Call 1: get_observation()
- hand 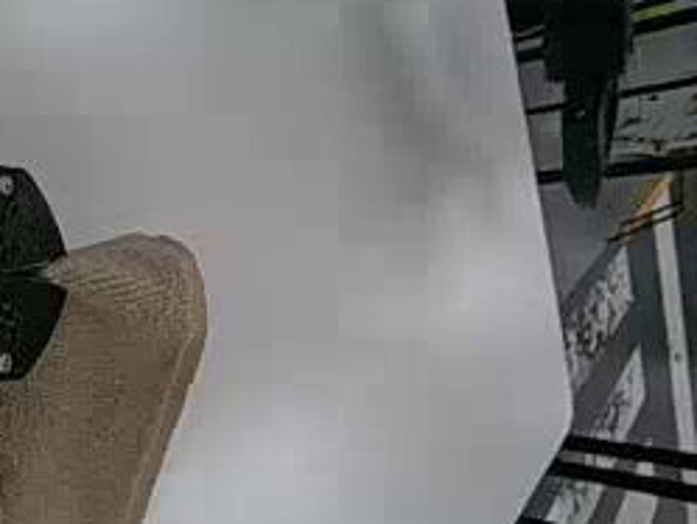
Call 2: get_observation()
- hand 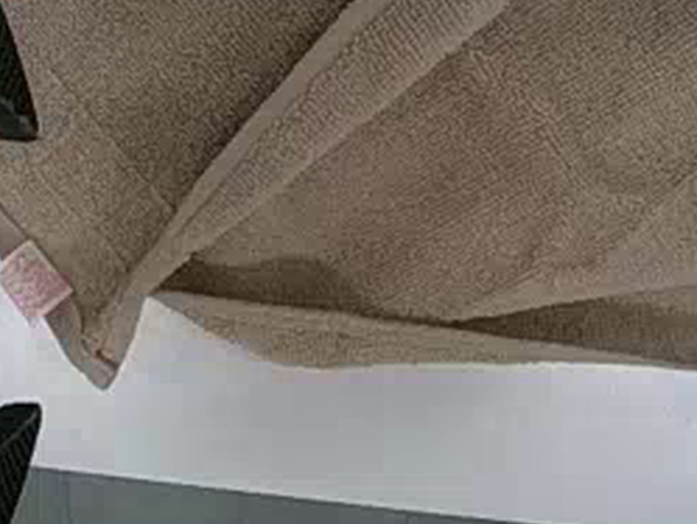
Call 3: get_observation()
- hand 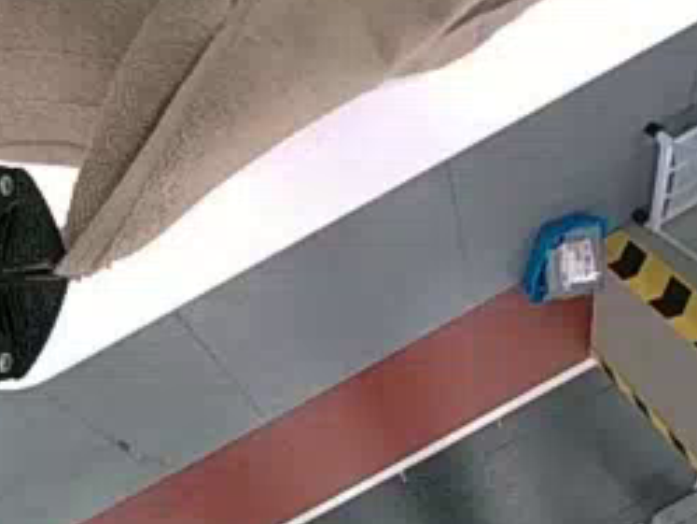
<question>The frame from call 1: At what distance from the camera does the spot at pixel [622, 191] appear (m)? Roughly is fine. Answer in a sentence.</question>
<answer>The camera depth at the spot at pixel [622, 191] is 4.1 m.</answer>
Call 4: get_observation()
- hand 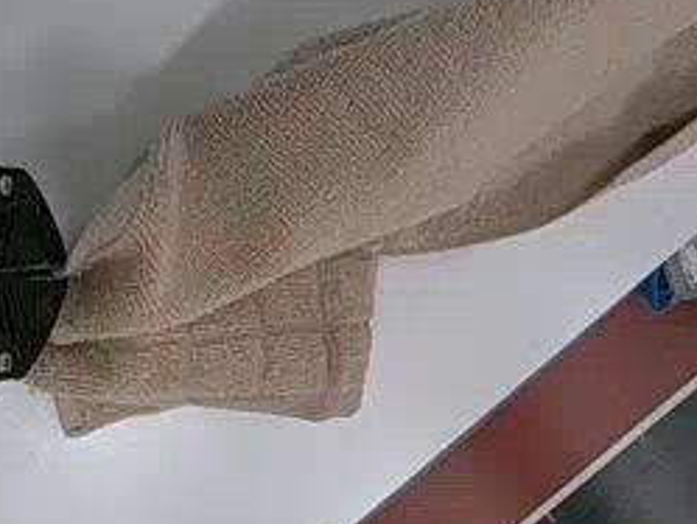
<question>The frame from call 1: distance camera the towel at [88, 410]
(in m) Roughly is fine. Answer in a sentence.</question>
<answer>The distance from the camera to the towel at [88, 410] is 0.2 m.</answer>
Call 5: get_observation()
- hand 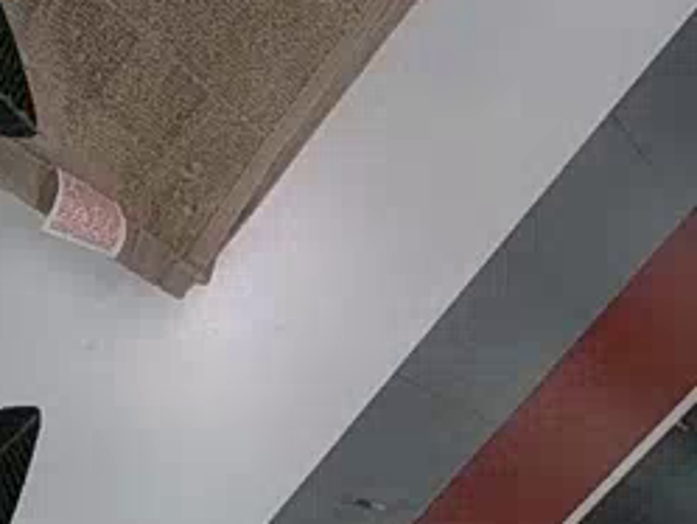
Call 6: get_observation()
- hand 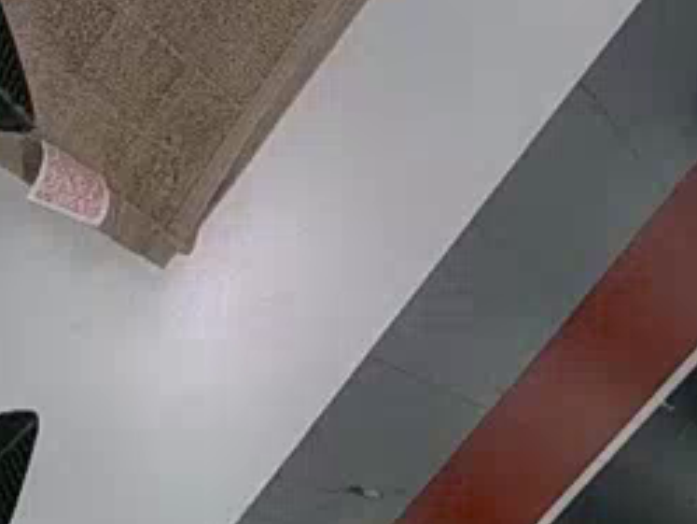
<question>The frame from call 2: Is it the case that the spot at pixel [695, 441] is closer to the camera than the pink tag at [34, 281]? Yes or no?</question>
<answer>no</answer>
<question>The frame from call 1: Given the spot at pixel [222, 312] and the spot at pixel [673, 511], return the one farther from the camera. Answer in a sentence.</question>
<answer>Of the spot at pixel [222, 312] and the spot at pixel [673, 511], the more remote from the camera is the spot at pixel [673, 511].</answer>
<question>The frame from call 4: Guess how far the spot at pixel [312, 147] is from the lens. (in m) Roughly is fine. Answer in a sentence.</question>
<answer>From where the picture was taken, the spot at pixel [312, 147] is about 0.2 m away.</answer>
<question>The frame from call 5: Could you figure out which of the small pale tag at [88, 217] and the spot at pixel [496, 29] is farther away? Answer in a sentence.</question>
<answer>Ranking the small pale tag at [88, 217] and the spot at pixel [496, 29] by depth, the farther comes out as the spot at pixel [496, 29].</answer>
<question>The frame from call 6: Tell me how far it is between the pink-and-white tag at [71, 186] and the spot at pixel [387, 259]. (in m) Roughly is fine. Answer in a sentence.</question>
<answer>In the real scene, the pink-and-white tag at [71, 186] and the spot at pixel [387, 259] are separated by 0.2 m, point to point.</answer>
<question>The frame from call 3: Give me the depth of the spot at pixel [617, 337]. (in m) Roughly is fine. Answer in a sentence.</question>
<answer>From the look of it, the spot at pixel [617, 337] is 2.5 m from the camera.</answer>
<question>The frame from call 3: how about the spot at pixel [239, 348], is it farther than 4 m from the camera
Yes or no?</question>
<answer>no</answer>
